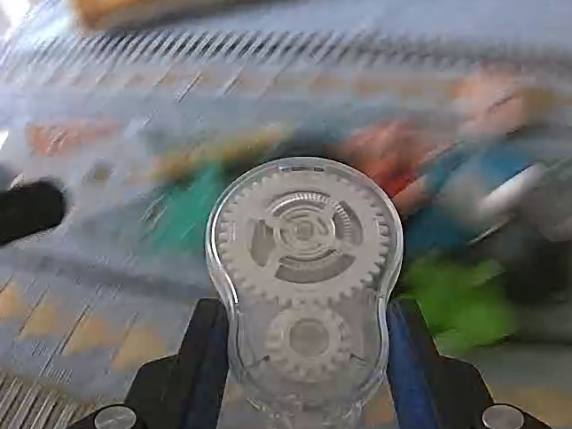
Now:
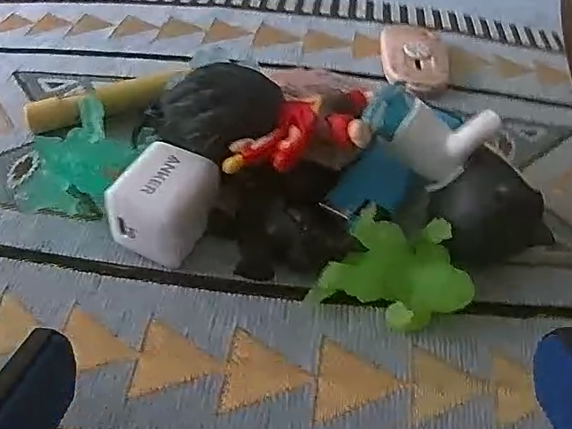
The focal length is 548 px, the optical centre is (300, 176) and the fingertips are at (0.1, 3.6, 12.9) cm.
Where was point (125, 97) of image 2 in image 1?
[239, 151]
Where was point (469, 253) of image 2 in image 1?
[513, 293]
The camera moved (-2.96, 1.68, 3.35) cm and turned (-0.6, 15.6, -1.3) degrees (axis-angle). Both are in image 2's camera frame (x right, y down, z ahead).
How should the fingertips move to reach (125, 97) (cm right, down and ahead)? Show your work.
Match in image 1: (239, 151)
Lens distortion: too large to triangulate
Depth ≈ 21.5 cm
Right of the camera ≈ -7.2 cm
Down from the camera ≈ -3.3 cm
From the fingertips = (right, down, depth) - fingertips = (-7.2, -3.3, 21.5) - (0.1, 3.6, 12.9) = (-7.3, -6.9, 8.6) cm
Between the fingers? no
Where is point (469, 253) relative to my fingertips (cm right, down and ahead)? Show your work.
Match in image 1: (513, 293)
Lens distortion: too large to triangulate
Depth ≈ 16.1 cm
Right of the camera ≈ 5.2 cm
Down from the camera ≈ 2.4 cm
From the fingertips = (right, down, depth) - fingertips = (5.2, 2.4, 16.1) - (0.1, 3.6, 12.9) = (5.1, -1.2, 3.2) cm
Between the fingers? no
